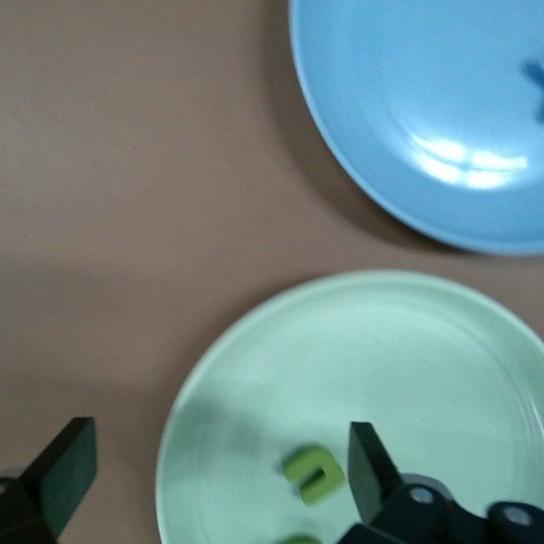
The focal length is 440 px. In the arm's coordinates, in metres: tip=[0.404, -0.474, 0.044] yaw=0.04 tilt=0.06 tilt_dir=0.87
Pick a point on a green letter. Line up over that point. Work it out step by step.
Green letter: pixel (313, 475)
Spot straight below the gripper: (225, 407)
Error right in the picture ≈ 0.042 m
Error up in the picture ≈ -0.037 m
Picture right, in the arm's axes = (cos(yaw), sin(yaw)) = (cos(0.04), sin(0.04)) = (0.999, 0.040)
Picture up, in the arm's axes = (-sin(yaw), cos(yaw)) = (-0.040, 0.999)
Move = error right * picture right + error up * picture up = 0.042 * (0.999, 0.040) + (-0.037) * (-0.040, 0.999) = (0.043, -0.035) m
Goal = tip + move = (0.404, -0.474) + (0.043, -0.035) = (0.447, -0.509) m
Distance to move = sqrt(0.043^2 + (-0.035)^2) = 0.055 m
Lined up before moving (within 0.02 m)? 0.055 >= 0.02, so no
